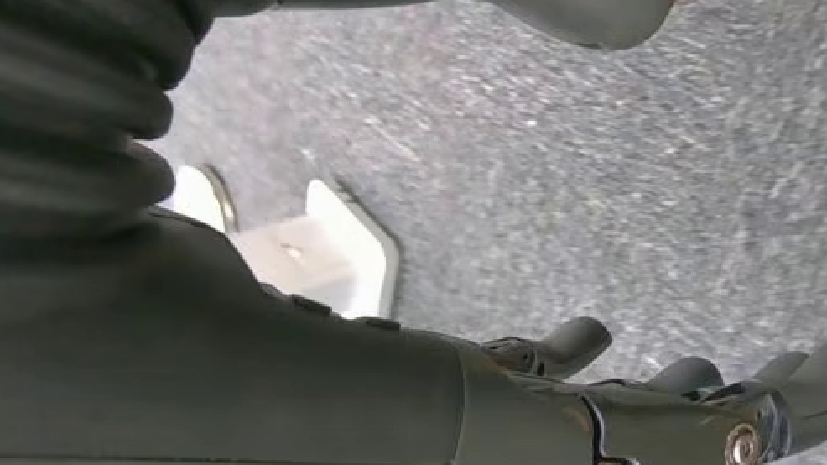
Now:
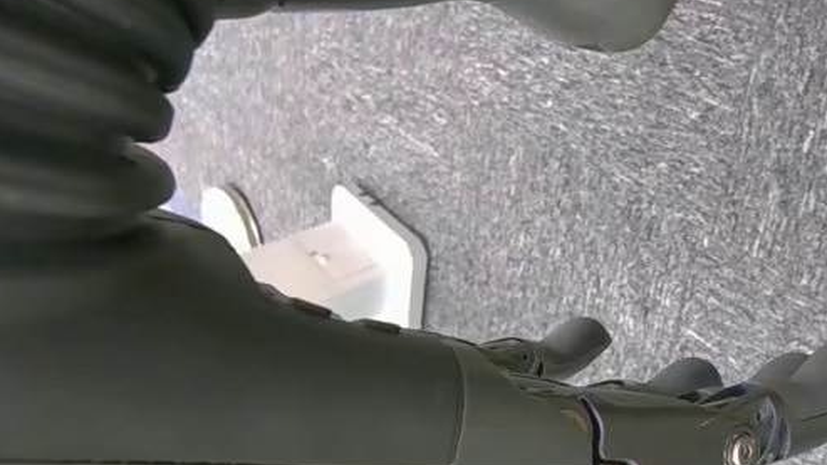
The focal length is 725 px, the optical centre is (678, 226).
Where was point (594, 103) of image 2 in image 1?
[575, 127]
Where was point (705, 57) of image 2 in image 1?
[685, 96]
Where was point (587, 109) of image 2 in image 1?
[568, 133]
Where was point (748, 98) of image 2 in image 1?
[724, 140]
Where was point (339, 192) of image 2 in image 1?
[317, 186]
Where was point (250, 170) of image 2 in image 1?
[230, 153]
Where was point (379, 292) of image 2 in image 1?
[350, 291]
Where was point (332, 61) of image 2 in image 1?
[321, 55]
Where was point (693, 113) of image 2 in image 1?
[670, 148]
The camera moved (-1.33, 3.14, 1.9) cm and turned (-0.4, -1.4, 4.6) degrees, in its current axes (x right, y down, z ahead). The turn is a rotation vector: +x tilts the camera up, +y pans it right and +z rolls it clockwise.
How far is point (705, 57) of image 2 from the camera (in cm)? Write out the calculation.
Same point in image 1: (685, 96)
Lens distortion: small
With the camera's turn undone = (685, 96) rotated by (0.4, 1.4, -4.6) degrees = (692, 90)
Shift in y = 90 - 57 = 33 px
Pixels from centre = 90 - 226 = -136 px
Depth = (focal length · move down - pixels from centre · move ahead) / shift = (725 · 3.14 - (-136) · 1.9) / 33 = (2276.5 - (-258.4)) / 33 = 2534.9 / 33 = 76.8 cm
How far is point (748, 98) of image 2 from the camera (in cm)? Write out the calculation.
Same point in image 1: (724, 140)
Lens distortion: small
With the camera's turn undone = (724, 140) rotated by (0.4, 1.4, -4.6) degrees = (735, 131)
Shift in y = 131 - 98 = 33 px
Pixels from centre = 131 - 226 = -95 px
Depth = (focal length · move down - pixels from centre · move ahead) / shift = (725 · 3.14 - (-95) · 1.9) / 33 = (2276.5 - (-180.5)) / 33 = 2457 / 33 = 74.5 cm
